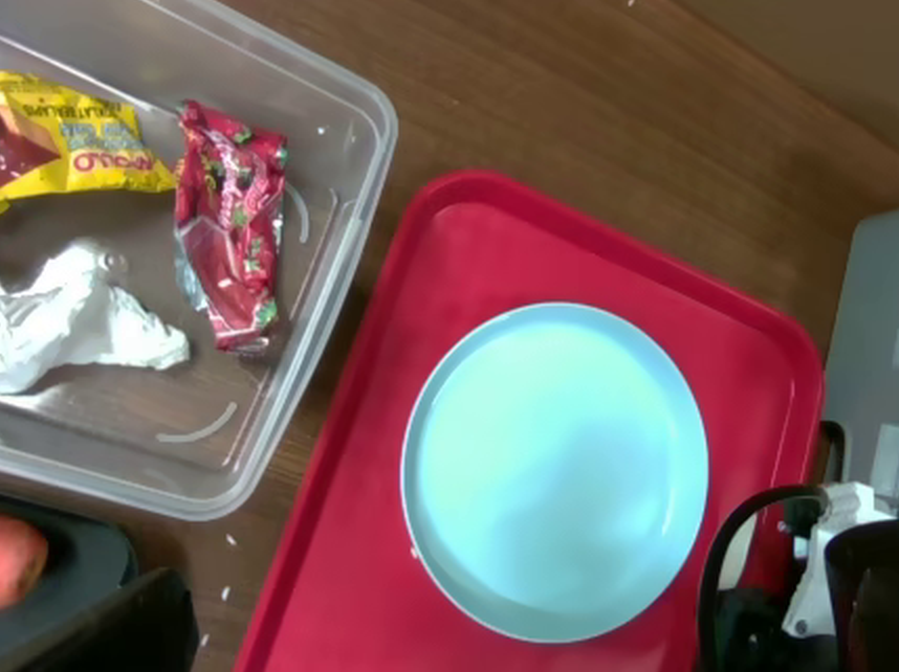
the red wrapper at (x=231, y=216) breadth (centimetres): 5
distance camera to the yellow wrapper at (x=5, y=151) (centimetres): 27
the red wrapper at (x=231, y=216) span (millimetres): 109
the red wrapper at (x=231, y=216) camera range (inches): 13
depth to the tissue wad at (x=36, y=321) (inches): 12
